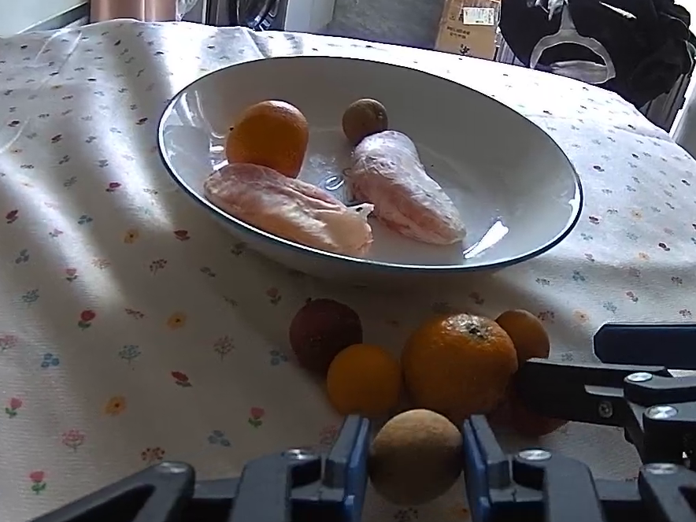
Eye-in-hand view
If a waterline drawn on the image rose steadily from its bottom edge, which of the small brown fruit @ (322, 328) or the brown kiwi-like fruit @ (366, 119) would it reach last? Answer: The brown kiwi-like fruit
Suppose someone stood far beyond both objects, looking straight back toward the camera. Which would be nearer to them, the small brown fruit @ (322, 328) or the brown kiwi-like fruit @ (366, 119)? Answer: The brown kiwi-like fruit
To move the plate @ (514, 186) farther from the middle of the picture, which way would it have to go, right or left? Answer: Right
